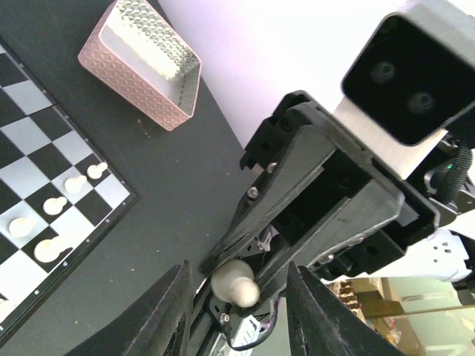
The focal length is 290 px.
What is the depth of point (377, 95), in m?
0.123
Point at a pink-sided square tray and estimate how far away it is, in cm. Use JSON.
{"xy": [127, 84], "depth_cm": 41.0}
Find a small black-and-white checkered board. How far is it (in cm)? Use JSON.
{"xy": [30, 133], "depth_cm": 28.4}
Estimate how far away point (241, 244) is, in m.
0.109
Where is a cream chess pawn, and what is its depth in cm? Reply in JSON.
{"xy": [236, 285], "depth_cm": 9.8}
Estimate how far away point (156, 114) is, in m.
0.455
